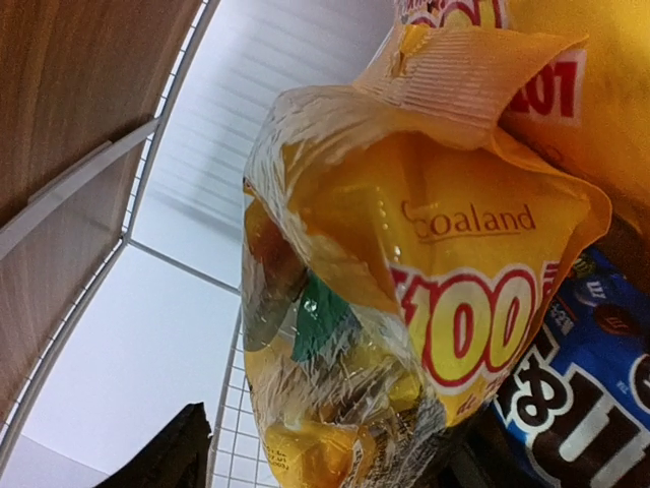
(1) Which is nearest the camera out of the point at x=284, y=208 and the point at x=220, y=378?
Solution: The point at x=284, y=208 is closer to the camera.
(2) Quick one: depth of the point at x=223, y=211?
Solution: I'd say 27 centimeters.
(3) The point at x=111, y=321 vs the point at x=88, y=441: is the first one farther from the camera? Reply YES or NO.
Solution: NO
(4) The point at x=284, y=208 to the point at x=220, y=378, how far?
Solution: Somewhere around 38 centimeters.
